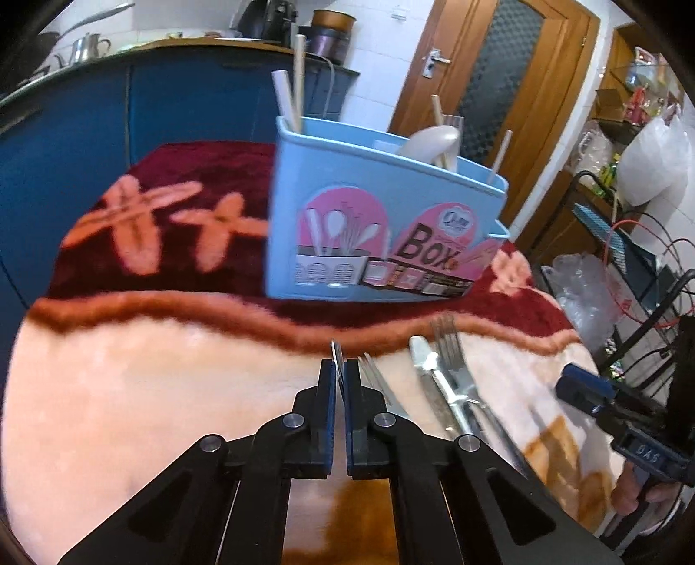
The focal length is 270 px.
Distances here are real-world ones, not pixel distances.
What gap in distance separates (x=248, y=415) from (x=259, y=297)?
8.2 cm

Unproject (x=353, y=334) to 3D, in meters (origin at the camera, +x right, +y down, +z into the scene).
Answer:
(0.007, 0.024, 0.171)

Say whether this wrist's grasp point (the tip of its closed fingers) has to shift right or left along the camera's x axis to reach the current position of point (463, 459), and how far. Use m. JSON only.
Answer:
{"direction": "right", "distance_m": 0.033}

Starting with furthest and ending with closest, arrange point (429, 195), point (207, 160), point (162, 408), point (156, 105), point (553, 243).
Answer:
point (553, 243)
point (156, 105)
point (207, 160)
point (429, 195)
point (162, 408)

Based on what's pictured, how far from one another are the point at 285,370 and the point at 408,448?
3.68 inches

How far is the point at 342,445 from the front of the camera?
119 millimetres

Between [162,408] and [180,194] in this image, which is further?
[180,194]

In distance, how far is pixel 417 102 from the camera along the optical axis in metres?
1.043

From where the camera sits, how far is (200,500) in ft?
0.138

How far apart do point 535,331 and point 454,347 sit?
5.30 inches

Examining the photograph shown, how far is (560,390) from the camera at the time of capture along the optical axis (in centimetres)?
13.8

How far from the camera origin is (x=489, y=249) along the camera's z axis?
0.631 feet

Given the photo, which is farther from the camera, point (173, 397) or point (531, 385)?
point (531, 385)

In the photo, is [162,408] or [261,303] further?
[261,303]

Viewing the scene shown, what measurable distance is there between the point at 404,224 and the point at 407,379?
0.093 meters

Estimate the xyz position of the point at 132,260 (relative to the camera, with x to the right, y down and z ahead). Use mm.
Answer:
(-163, -28, 161)

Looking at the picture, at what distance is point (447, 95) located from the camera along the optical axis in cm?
97.0

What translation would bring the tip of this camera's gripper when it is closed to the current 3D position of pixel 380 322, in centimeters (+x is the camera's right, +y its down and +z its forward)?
(2.7, -1.8, 5.4)

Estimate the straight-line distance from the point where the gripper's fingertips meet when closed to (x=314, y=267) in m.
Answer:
0.065

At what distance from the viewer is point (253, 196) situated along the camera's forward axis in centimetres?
25.2

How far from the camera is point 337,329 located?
0.171 meters

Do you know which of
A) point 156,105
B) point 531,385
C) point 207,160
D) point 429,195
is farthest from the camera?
point 156,105

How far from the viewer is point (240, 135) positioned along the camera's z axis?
726mm

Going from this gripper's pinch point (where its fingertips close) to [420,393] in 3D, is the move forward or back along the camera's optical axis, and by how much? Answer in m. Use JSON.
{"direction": "forward", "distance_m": 0.023}

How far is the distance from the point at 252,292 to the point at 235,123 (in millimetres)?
784

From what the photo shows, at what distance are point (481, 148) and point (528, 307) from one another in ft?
4.178

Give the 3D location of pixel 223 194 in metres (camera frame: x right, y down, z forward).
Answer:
(-0.123, -0.107, 0.243)
